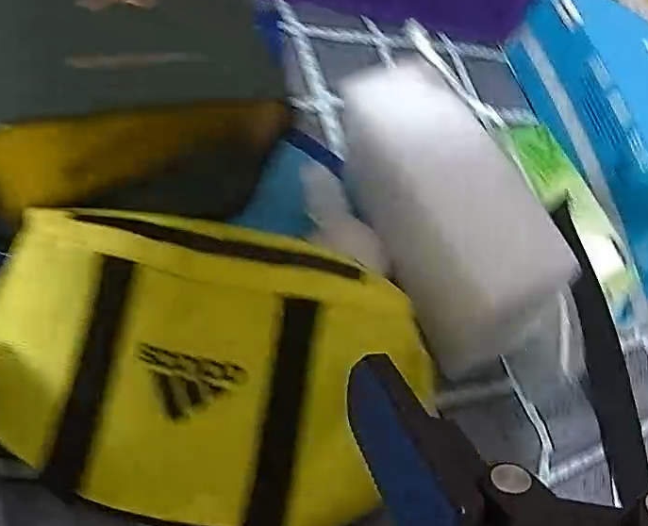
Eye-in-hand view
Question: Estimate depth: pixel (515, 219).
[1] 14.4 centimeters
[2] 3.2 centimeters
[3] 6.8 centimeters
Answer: [1]

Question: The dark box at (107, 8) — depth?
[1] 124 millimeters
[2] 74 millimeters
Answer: [1]

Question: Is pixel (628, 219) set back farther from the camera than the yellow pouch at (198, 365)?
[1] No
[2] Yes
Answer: [2]

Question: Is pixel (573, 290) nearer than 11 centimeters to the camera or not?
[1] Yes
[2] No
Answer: [2]

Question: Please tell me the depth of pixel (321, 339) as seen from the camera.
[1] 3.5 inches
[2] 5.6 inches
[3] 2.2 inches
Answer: [2]

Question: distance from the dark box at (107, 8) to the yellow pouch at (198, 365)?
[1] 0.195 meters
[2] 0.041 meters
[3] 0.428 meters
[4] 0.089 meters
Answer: [4]

